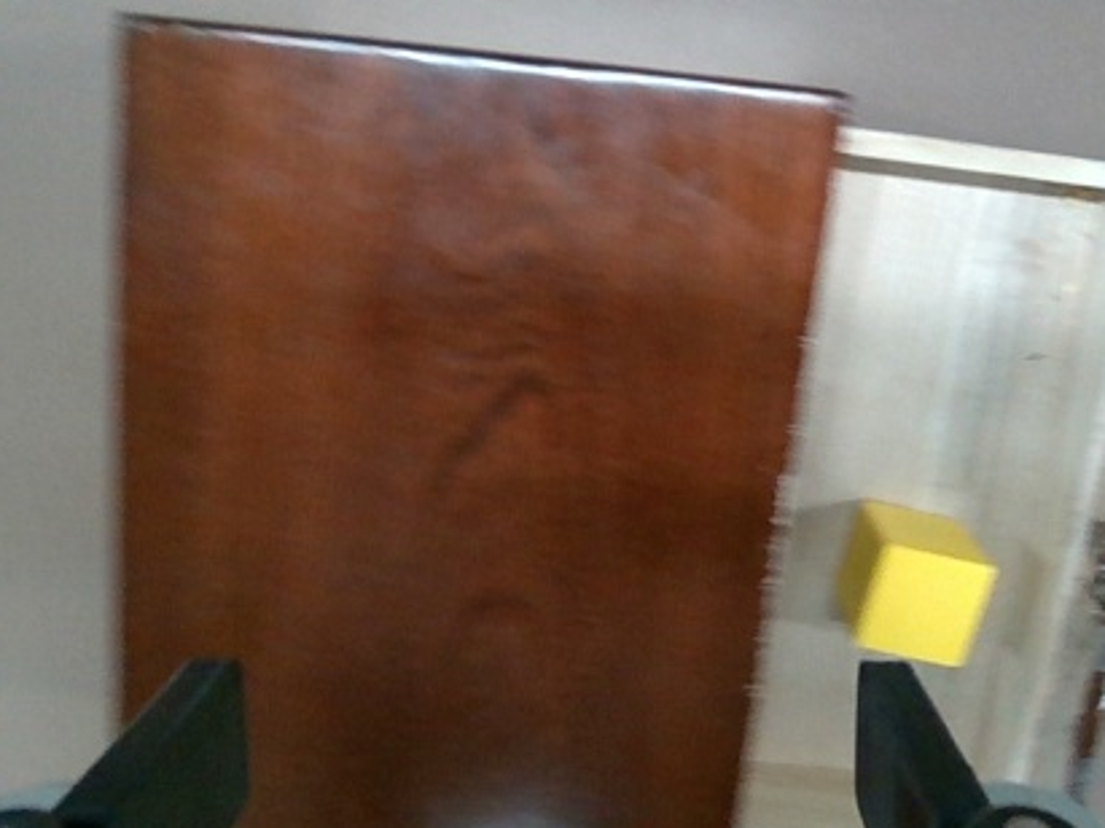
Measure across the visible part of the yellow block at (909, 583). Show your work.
True size ≈ 6.1 cm
Opposite edges: (843, 567), (984, 602)
Size in pixels = √((984 − 843)² + (602 − 567)²) = 145 px
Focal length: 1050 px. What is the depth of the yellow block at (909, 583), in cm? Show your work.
Depth = focal length × true size ÷ size in pixels = 1050 × 6.1 ÷ 145 = 44.2 cm
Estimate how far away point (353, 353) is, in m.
0.383
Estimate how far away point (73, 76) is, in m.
0.577
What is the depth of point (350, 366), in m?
0.385
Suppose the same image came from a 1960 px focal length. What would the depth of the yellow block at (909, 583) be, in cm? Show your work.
Depth = focal length × true size ÷ size in pixels = 1960 × 6.1 ÷ 145 = 82.5 cm
